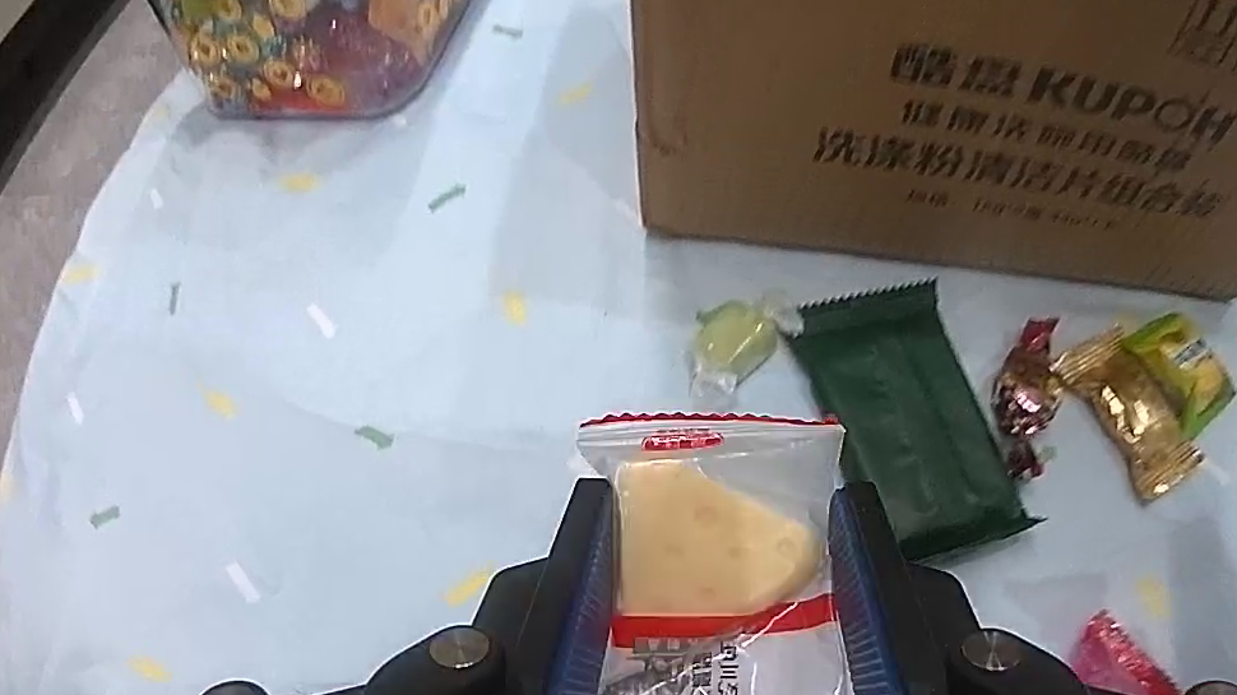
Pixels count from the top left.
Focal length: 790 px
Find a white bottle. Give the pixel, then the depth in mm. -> I can't see the white bottle here.
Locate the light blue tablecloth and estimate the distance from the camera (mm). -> (288, 332), 241 millimeters
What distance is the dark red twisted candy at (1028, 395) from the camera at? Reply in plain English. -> The camera sees the dark red twisted candy at (1028, 395) at a depth of 223 millimeters.
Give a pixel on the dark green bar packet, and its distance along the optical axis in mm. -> (907, 434), 221 millimeters
